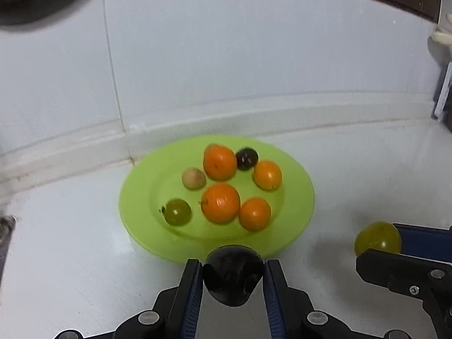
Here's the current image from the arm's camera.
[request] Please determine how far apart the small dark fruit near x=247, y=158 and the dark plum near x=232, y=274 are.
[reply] It comes to 9.3 in.
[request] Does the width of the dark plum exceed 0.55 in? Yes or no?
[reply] Yes
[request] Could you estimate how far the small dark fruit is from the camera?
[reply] Depth: 13.1 in.
